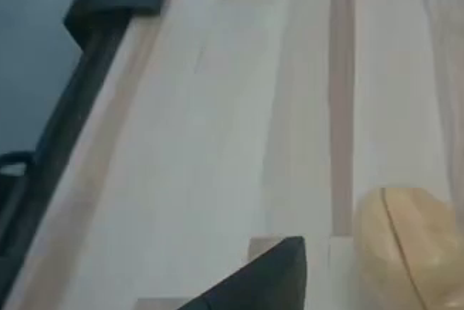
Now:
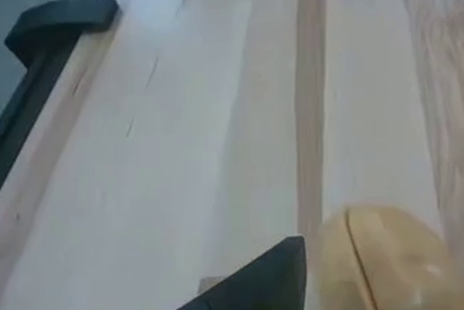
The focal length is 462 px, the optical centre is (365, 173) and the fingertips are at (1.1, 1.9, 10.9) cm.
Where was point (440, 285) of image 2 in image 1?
[453, 252]
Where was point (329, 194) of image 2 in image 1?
[359, 174]
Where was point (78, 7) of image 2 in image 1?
out of view
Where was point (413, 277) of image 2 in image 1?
[434, 243]
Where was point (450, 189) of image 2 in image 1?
[460, 176]
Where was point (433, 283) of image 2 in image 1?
[449, 250]
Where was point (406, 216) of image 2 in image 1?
[430, 196]
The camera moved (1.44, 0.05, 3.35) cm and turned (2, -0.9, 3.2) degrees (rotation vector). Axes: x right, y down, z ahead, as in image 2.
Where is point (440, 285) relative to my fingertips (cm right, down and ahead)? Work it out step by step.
In image 1: (453, 252)
Lens distortion: small
With the camera's turn undone = (453, 252) rotated by (-2, 0.9, -3.2) degrees = (466, 264)
Parallax in x = 466 - 440 = 26 px
Pixels from centre = 466 - 365 = 101 px
Depth = (focal length * move right - pixels from centre * move ahead) / parallax = (462 * 1.44 - 101 * 3.35) / 26 = (665.28 - 338.35) / 26 = 326.93 / 26 = 12.6 cm
Right of the camera = (x - centre x) * depth / focal length = (440 - 365) * 12.6 / 462 = 2.0 cm
Down from the camera = (y - centre y) * depth / focal length = (285 - 173) * 12.6 / 462 = 3.1 cm
Offset = (right, down, depth) - fingertips = (2.0, 3.1, 12.6) - (1.1, 1.9, 10.9) = (0.9, 1.2, 1.7) cm
Between the fingers? maybe
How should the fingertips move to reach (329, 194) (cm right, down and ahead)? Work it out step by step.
In image 1: (359, 174)
Lens distortion: small
With the camera's turn undone = (359, 174) rotated by (-2, 0.9, -3.2) degrees = (367, 190)
Parallax in x = 367 - 329 = 38 px
Pixels from centre = 367 - 365 = 2 px
Depth = (focal length * move right - pixels from centre * move ahead) / parallax = (462 * 1.44 - 2 * 3.35) / 38 = (665.28 - 6.7) / 38 = 658.58 / 38 = 17.3 cm
Right of the camera = (x - centre x) * depth / focal length = (329 - 365) * 17.3 / 462 = -1.3 cm
Down from the camera = (y - centre y) * depth / focal length = (194 - 173) * 17.3 / 462 = 0.8 cm
Offset = (right, down, depth) - fingertips = (-1.3, 0.8, 17.3) - (1.1, 1.9, 10.9) = (-2.4, -1.1, 6.4) cm
Between the fingers? no
